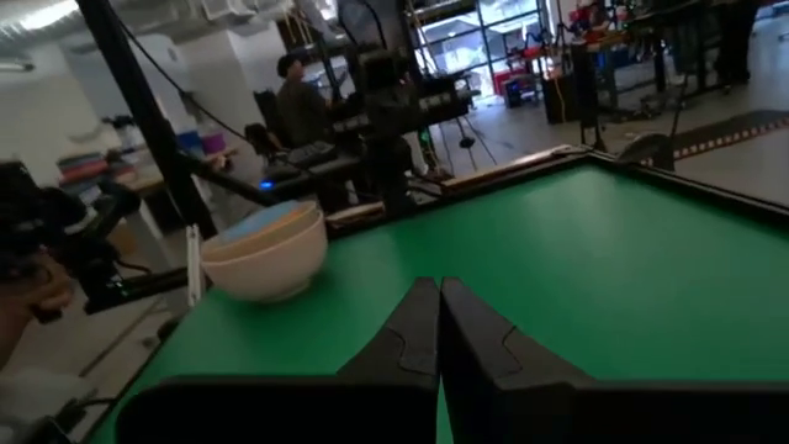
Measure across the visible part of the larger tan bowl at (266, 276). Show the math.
Real span ≈ 14.7 cm
Edges: (222, 289), (327, 246)
Span in pixels = sqrt((327 - 222)^2 + (289 - 246)^2) = 113 px
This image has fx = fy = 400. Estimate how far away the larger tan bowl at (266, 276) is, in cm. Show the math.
Depth = focal length * real span / span in pixels = 400 * 14.7 / 113 = 52.0 cm
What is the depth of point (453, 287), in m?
0.095
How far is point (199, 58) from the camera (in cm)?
429.3
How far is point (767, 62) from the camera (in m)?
3.658
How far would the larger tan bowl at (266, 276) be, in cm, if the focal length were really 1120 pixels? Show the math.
Depth = focal length * real span / span in pixels = 1120 * 14.7 / 113 = 145.7 cm
